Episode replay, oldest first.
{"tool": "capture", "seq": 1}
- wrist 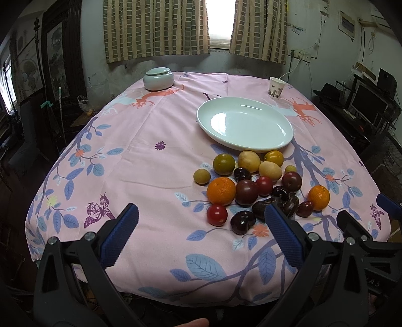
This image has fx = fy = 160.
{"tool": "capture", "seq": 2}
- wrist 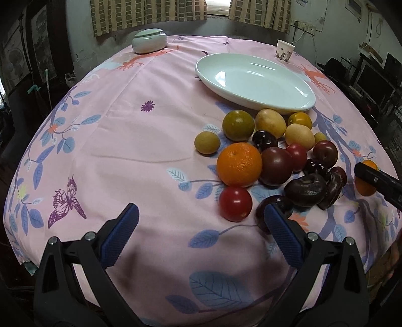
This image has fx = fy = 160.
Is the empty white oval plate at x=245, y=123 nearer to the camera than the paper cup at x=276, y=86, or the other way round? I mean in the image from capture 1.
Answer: the empty white oval plate
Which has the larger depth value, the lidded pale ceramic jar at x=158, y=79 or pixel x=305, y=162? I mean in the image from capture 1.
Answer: the lidded pale ceramic jar at x=158, y=79
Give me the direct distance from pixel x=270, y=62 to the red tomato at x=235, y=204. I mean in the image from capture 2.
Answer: 15.5 inches
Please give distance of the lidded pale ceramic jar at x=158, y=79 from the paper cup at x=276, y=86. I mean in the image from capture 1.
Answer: 19.2 inches
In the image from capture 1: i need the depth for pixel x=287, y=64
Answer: 39.9 inches
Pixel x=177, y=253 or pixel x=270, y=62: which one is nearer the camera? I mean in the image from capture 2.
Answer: pixel x=177, y=253
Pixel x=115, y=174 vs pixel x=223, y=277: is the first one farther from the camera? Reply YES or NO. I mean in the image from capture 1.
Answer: YES
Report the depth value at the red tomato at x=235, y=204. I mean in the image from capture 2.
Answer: 4.8 inches
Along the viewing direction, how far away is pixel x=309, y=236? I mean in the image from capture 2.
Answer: 2.4 inches
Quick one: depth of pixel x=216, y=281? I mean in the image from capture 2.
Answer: 3.6 inches
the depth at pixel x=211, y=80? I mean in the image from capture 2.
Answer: 10.8 inches
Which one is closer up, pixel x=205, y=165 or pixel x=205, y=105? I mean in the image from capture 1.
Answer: pixel x=205, y=165
